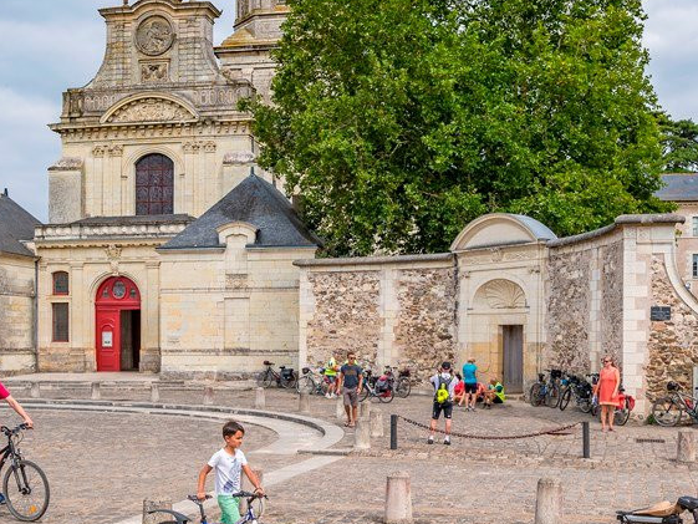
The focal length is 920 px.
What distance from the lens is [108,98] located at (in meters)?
45.5

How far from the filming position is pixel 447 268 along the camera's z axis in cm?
2804

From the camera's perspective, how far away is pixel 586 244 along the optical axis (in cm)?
2238

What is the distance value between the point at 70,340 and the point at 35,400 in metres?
12.8

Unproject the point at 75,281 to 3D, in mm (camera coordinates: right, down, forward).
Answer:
(-12157, 921, 41727)

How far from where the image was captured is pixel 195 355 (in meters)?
35.3

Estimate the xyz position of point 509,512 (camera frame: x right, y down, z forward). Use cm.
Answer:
(184, 287, 1035)

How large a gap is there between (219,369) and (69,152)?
1623 cm

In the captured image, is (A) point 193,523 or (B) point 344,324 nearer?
(A) point 193,523

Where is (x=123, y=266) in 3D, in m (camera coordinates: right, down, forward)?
(-9.90, 0.25, 41.26)

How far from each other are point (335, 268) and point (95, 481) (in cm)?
1795

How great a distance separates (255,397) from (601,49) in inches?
596

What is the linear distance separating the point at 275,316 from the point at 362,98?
9.58 meters

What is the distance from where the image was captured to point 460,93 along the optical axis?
28412 mm

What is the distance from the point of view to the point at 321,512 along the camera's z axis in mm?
10482

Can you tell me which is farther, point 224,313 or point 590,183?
point 224,313

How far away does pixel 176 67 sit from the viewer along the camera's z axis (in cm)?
4540

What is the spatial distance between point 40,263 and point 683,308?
30.7m

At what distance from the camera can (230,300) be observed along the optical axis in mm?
34907

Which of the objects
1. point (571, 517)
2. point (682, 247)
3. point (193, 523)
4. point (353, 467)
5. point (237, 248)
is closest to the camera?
point (193, 523)

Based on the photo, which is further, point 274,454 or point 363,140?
point 363,140

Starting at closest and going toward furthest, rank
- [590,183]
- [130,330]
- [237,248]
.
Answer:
1. [590,183]
2. [237,248]
3. [130,330]

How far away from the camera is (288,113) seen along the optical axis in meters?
33.7
